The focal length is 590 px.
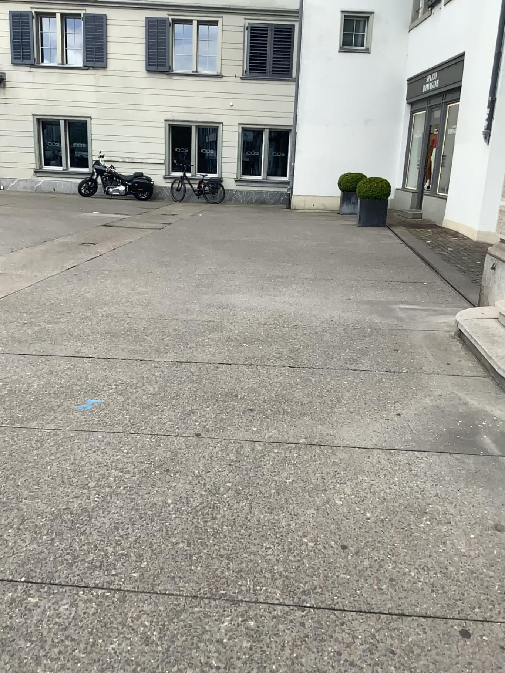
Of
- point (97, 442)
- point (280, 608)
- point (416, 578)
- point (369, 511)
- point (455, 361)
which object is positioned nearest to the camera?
point (280, 608)

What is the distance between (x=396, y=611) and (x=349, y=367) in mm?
2261

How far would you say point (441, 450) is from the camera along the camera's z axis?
9.65ft

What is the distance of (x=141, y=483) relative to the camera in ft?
8.44

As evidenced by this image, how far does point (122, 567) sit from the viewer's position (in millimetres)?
2055

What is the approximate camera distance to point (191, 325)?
16.3 ft

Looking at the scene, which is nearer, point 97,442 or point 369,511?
point 369,511

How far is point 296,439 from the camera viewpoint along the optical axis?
302cm

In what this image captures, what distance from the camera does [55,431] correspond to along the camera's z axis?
3.04m

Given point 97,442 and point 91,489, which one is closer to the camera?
point 91,489

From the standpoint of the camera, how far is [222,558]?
2.11 meters

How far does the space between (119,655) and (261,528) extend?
75 centimetres

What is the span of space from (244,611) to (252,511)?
21.7 inches

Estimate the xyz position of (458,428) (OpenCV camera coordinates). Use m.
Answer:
(1.11, 0.50, 3.19)

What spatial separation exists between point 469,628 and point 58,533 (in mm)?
1463

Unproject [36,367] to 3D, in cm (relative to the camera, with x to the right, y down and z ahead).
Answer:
(-143, 21, 391)

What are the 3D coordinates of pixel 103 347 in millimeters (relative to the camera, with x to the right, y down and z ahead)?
(-1102, 85, 4344)

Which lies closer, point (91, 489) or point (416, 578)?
point (416, 578)

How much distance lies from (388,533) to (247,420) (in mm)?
1149

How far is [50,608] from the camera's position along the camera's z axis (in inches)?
72.9

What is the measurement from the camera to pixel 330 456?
286 cm

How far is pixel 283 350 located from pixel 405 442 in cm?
152

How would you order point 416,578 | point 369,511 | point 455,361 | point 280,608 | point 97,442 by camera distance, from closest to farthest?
point 280,608 → point 416,578 → point 369,511 → point 97,442 → point 455,361
